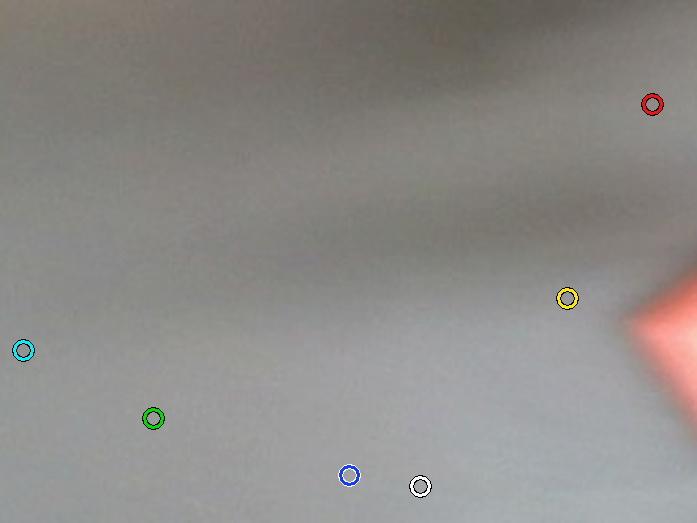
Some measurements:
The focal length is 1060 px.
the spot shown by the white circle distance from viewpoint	12 inches
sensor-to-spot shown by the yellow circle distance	12 inches
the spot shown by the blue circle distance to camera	12 inches
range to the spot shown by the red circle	12 inches
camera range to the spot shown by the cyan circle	13 inches
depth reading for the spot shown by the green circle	13 inches
